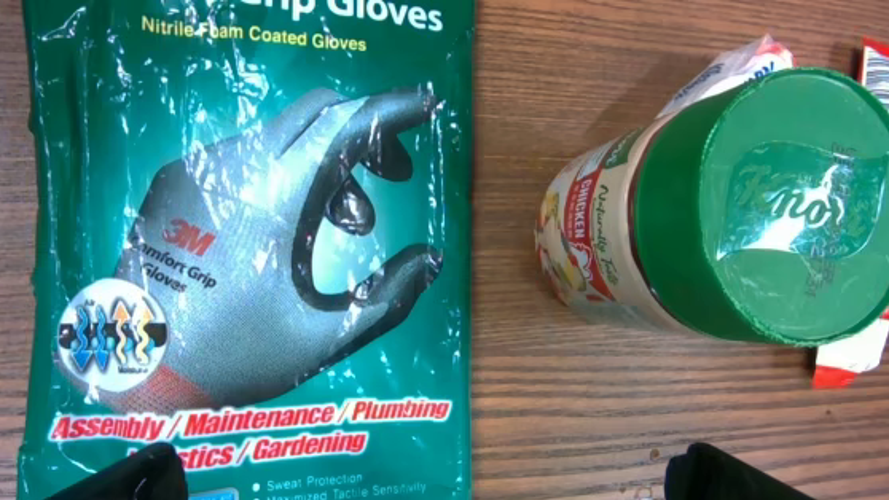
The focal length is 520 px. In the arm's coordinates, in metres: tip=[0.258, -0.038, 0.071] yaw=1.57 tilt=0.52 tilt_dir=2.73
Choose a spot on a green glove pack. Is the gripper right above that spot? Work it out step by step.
Green glove pack: at (250, 126)
Spot straight below the gripper: (380, 396)
Gap right in the image ≈ -0.040 m
Gap up in the image ≈ 0.083 m
Image right, in the arm's axes = (cos(yaw), sin(yaw)) = (cos(1.57), sin(1.57)) = (0.001, 1.000)
Image up, in the arm's axes = (-sin(yaw), cos(yaw)) = (-1.000, 0.001)
Move = gap right * image right + gap up * image up = -0.040 * (0.001, 1.000) + 0.083 * (-1.000, 0.001) = (-0.083, -0.040) m
Target = tip + move = (0.258, -0.038) + (-0.083, -0.040) = (0.175, -0.078) m
Length of the move = sqrt((-0.083)^2 + (-0.040)^2) = 0.092 m
Lined up (within 0.02 m)? 0.092 >= 0.02, so no
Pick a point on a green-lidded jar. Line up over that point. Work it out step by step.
Green-lidded jar: at (760, 190)
Spot straight below the gripper: (380, 396)
Gap right in the image ≈ 0.079 m
Gap up in the image ≈ 0.057 m
Image right, in the arm's axes = (cos(yaw), sin(yaw)) = (cos(1.57), sin(1.57)) = (0.001, 1.000)
Image up, in the arm's axes = (-sin(yaw), cos(yaw)) = (-1.000, 0.001)
Move = gap right * image right + gap up * image up = 0.079 * (0.001, 1.000) + 0.057 * (-1.000, 0.001) = (-0.057, 0.079) m
Target = tip + move = (0.258, -0.038) + (-0.057, 0.079) = (0.201, 0.041) m
Length of the move = sqrt((-0.057)^2 + 0.079^2) = 0.097 m
Lined up already (within 0.02 m)? 0.097 >= 0.02, so no
